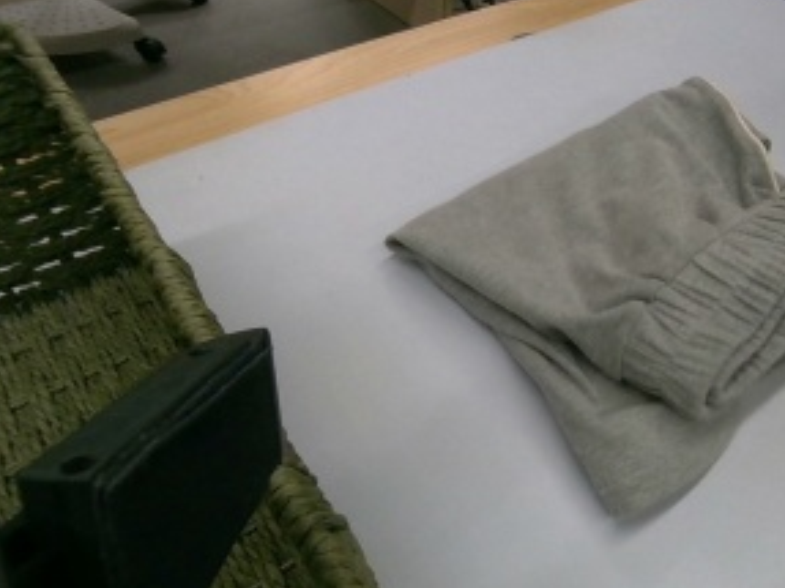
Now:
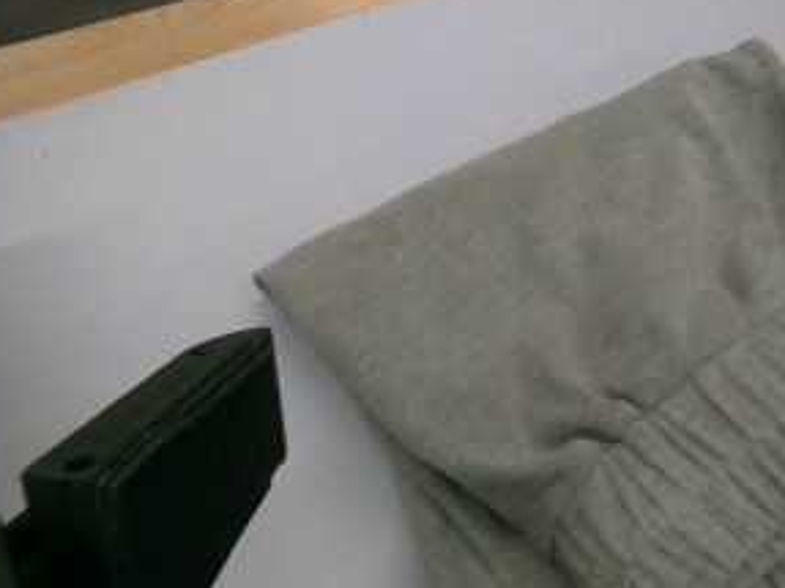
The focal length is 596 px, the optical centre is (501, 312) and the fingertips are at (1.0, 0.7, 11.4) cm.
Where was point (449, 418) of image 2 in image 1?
[547, 299]
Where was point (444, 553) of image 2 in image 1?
[554, 382]
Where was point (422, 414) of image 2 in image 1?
[531, 296]
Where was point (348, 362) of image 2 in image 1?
[474, 275]
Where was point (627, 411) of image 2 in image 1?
[656, 283]
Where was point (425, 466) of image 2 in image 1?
[534, 330]
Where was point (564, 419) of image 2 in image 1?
[618, 293]
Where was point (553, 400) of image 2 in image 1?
[608, 287]
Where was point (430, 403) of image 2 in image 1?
[533, 292]
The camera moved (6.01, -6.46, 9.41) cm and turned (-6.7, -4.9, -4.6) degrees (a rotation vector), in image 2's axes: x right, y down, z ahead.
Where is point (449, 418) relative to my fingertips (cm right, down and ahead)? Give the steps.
In image 1: (547, 299)
Lens distortion: small
With the camera's turn undone = (547, 299) rotated by (6.7, 4.9, 4.6) degrees = (603, 234)
Disparity in y = 234 - 418 = -184 px
Pixels from centre = 234 - 312 = -78 px
Depth = (focal length × move down - pixels from centre × move ahead) / disparity = (596 × (-6.46) - (-78) × 9.41) / (-184) = (-3850.16 - (-733.98)) / (-184) = -3116.18 / (-184) = 16.9 cm
Right of the camera = (x - centre x) × depth / focal length = (449 - 501) × 16.9 / 596 = -1.5 cm
Down from the camera = (y - centre y) × depth / focal length = (418 - 312) × 16.9 / 596 = 3.0 cm
Offset = (right, down, depth) - fingertips = (-1.5, 3.0, 16.9) - (1.0, 0.7, 11.4) = (-2.5, 2.3, 5.5) cm
Between the fingers? no
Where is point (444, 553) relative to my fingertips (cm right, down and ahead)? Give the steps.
In image 1: (554, 382)
Lens distortion: small
With the camera's turn undone = (554, 382) rotated by (6.7, 4.9, 4.6) degrees = (602, 318)
Disparity in y = 318 - 553 = -235 px
Pixels from centre = 318 - 312 = 6 px
Depth = (focal length × move down - pixels from centre × move ahead) / disparity = (596 × (-6.46) - 6 × 9.41) / (-235) = (-3850.16 - 56.46) / (-235) = -3906.62 / (-235) = 16.6 cm
Right of the camera = (x - centre x) × depth / focal length = (444 - 501) × 16.6 / 596 = -1.6 cm
Down from the camera = (y - centre y) × depth / focal length = (553 - 312) × 16.6 / 596 = 6.7 cm
Offset = (right, down, depth) - fingertips = (-1.6, 6.7, 16.6) - (1.0, 0.7, 11.4) = (-2.6, 6.0, 5.2) cm
Between the fingers? no
